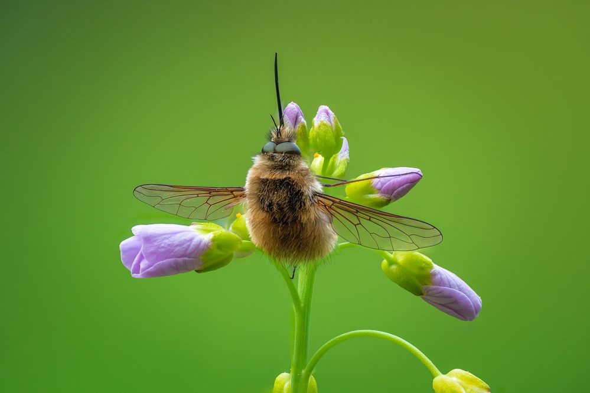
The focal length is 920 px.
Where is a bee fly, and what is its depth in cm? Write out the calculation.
Location: (292, 207)
Edge pixels: (138, 186), (440, 238)
Apparent size = sqrt((440 - 138)**2 + (238 - 186)**2) = 306 px
Physical size ~ 2.3 cm
Depth = focal length * physical size / apparent size = 920 * 2.3 / 306 = 6.9 cm
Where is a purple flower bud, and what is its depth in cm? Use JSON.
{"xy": [176, 249], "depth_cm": 7.1}
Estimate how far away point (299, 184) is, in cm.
7.0
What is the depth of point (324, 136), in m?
0.08
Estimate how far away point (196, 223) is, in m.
0.08
